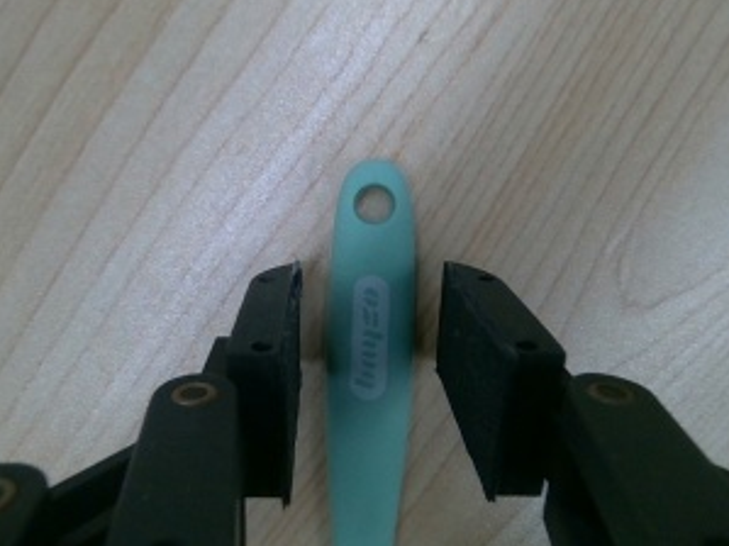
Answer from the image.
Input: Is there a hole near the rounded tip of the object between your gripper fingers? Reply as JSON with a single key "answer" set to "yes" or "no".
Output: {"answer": "yes"}
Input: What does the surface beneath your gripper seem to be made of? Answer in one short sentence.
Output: It seems to be made of light-coloured wood, or something with a wood-grain finish.
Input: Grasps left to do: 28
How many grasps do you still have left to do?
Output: 28 grasps
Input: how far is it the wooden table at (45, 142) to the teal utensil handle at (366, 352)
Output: 8.1 centimetres
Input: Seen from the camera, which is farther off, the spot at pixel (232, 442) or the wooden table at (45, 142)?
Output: The wooden table at (45, 142)
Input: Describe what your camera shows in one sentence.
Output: Two black gripper fingers are open on either side of a teal handle lying on a pale wood-grain surface.
